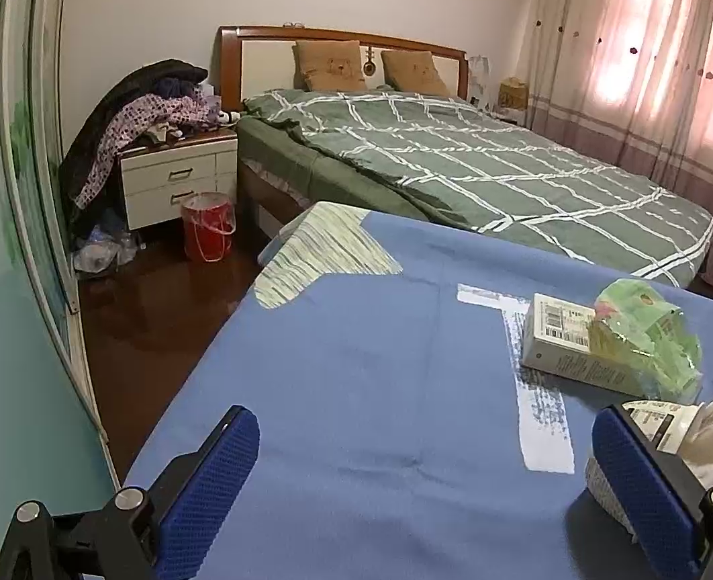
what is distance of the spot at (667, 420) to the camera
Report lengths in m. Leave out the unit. 0.17
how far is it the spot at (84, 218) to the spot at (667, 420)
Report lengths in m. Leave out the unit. 2.10
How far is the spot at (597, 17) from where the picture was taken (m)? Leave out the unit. 2.36
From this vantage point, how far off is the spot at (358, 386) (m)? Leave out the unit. 0.29
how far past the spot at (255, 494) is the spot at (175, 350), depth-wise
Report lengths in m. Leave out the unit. 1.15
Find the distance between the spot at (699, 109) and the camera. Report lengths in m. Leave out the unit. 1.97
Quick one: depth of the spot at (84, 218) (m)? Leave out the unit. 1.62
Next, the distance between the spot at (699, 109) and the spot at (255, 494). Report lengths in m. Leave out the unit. 3.33
